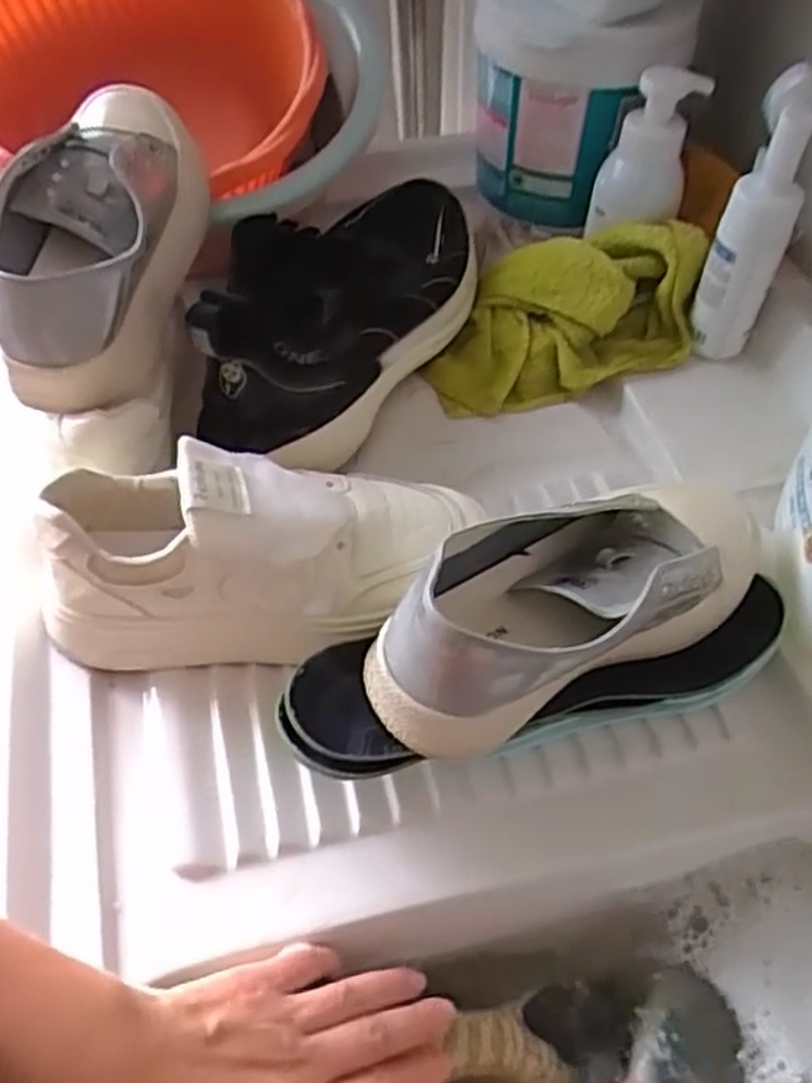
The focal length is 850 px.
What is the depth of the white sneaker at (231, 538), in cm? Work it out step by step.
Opposite edges: (39, 535), (483, 518)
True size across the line of sight: about 24.8 cm
Apparent size = sqrt((483 - 39)^2 + (535 - 518)^2) = 444 px
Depth = focal length * true size / apparent size = 850 * 24.8 / 444 = 47.5 cm
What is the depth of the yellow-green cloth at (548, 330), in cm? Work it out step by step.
Opposite edges: (423, 369), (692, 297)
True size across the line of sight: about 21.5 cm
Apparent size = sqrt((692 - 423)^2 + (369 - 297)^2) = 278 px
Depth = focal length * true size / apparent size = 850 * 21.5 / 278 = 65.7 cm
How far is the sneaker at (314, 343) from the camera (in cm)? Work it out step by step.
Opposite edges: (197, 436), (450, 191)
True size across the line of sight: about 25.4 cm
Apparent size = sqrt((450 - 197)^2 + (436 - 191)^2) = 352 px
Depth = focal length * true size / apparent size = 850 * 25.4 / 352 = 61.3 cm
